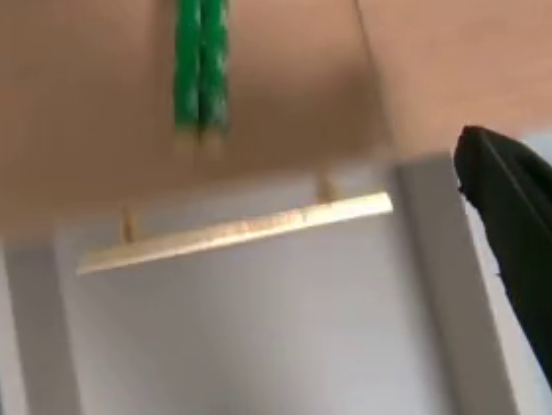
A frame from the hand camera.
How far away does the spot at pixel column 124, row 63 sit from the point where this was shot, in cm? approximately 17.9 cm
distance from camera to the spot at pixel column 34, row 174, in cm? approximately 17.5 cm
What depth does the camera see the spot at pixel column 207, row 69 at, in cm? approximately 17.6 cm
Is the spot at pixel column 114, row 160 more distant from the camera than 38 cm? nope
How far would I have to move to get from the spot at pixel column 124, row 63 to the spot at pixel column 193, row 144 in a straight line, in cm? approximately 3.1 cm
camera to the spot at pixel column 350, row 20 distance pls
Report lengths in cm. approximately 18.5 cm
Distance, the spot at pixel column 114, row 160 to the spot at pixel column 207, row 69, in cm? approximately 3.6 cm
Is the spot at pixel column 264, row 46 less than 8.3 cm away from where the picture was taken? nope
